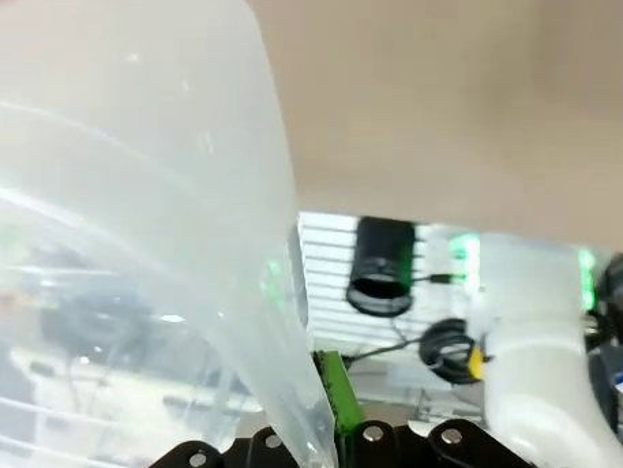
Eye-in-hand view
(1) Looking at this photo, what's the depth of the spot at x=406, y=184? Measure in centimetres. Tell me briefly.
Solution: 37.1 centimeters, roughly.
(2) Checking: how far is the spot at x=454, y=175 from my camera right now? Measure in centimetres. Answer in a sentence.
Solution: The depth is 35.6 centimeters.
(3) Tell me which of the spot at x=431, y=33 and the spot at x=360, y=175 sits nearer to the lens. Tell me briefly.
Solution: Closer: the spot at x=431, y=33
(4) Give the depth of the spot at x=536, y=259 relative to the camera. Measure in centimetres. Tell me briefly.
Solution: 50.6 centimeters, roughly.
(5) Where along the depth axis is the spot at x=465, y=77, counting from the camera? Measure in centimetres. Answer in a sentence.
Solution: It's about 29.5 centimeters away.
(6) Report the depth value at the spot at x=479, y=139. Measure in centimetres. Answer in a sentence.
Solution: I'd estimate 32.8 centimeters.
